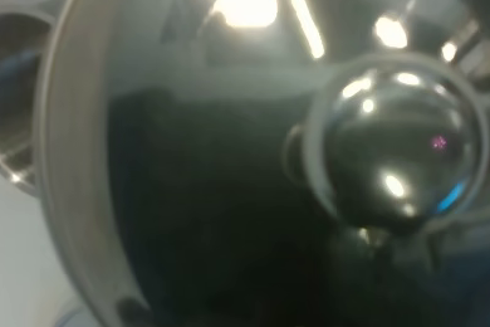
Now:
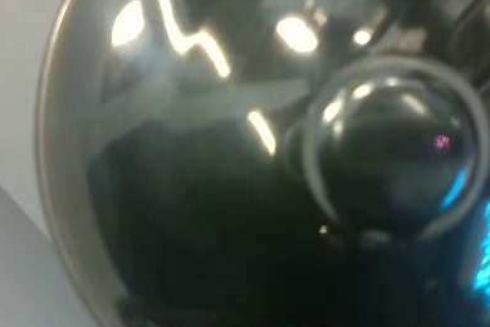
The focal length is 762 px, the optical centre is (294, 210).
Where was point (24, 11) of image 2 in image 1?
out of view
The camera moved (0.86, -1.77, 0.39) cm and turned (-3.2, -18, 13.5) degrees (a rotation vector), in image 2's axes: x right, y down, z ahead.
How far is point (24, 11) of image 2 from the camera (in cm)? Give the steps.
Match in image 1: out of view, so can't triangulate
Depth ≈ 28.1 cm
